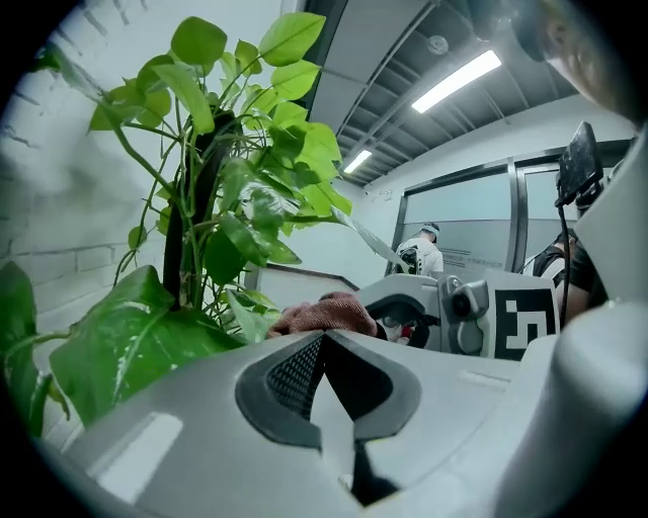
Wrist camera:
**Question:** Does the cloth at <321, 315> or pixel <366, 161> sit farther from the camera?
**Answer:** Pixel <366, 161> is more distant.

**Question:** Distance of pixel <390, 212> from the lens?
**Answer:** Close to 3.16 metres.

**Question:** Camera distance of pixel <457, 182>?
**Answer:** Somewhere near 1.74 metres.

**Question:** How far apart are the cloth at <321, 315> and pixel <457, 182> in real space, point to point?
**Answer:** roughly 2.84 metres

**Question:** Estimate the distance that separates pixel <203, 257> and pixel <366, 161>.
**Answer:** ~3.94 metres

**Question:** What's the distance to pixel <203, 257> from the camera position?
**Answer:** The depth is 0.25 metres.

